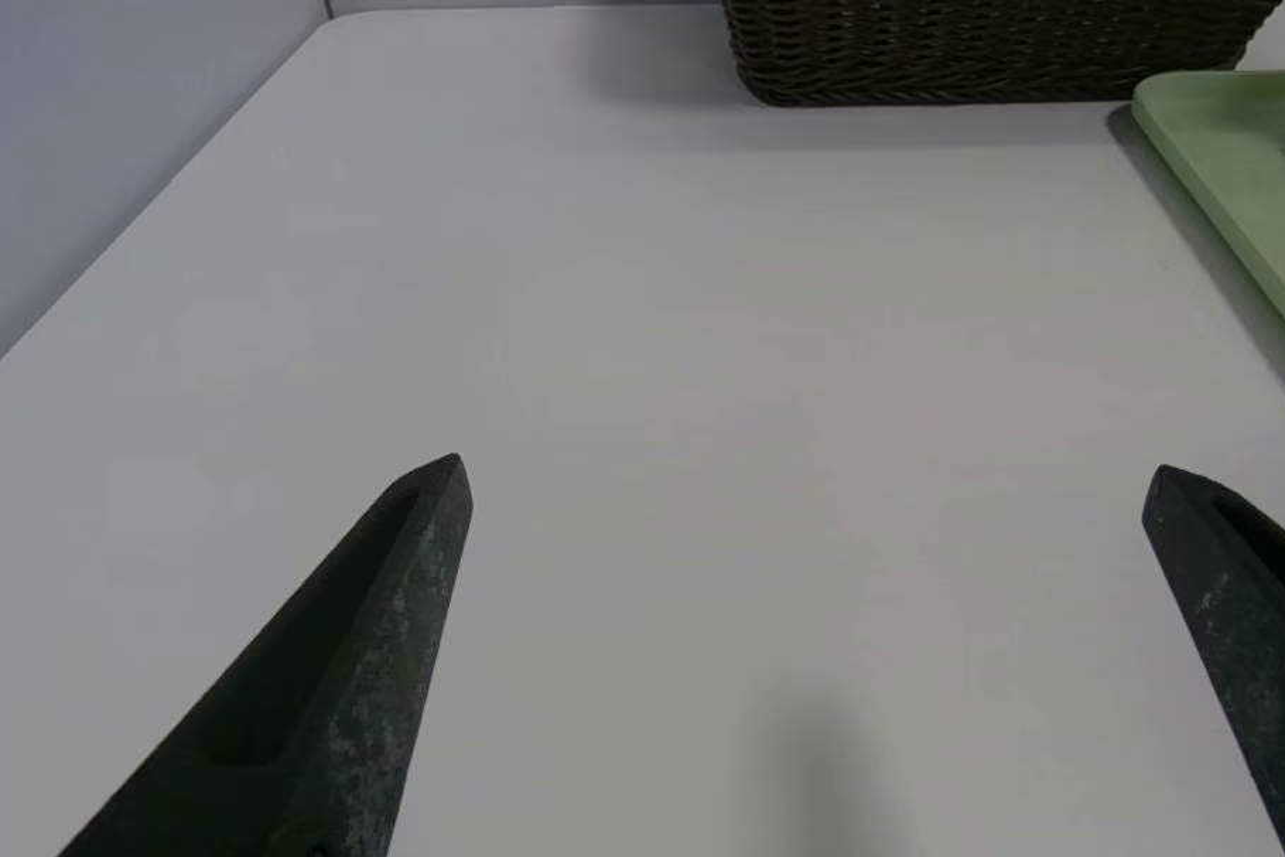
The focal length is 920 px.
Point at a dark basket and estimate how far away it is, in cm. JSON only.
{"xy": [991, 48], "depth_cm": 39.9}
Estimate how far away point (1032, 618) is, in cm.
21.4
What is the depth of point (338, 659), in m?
0.084
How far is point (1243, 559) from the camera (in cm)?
10.0
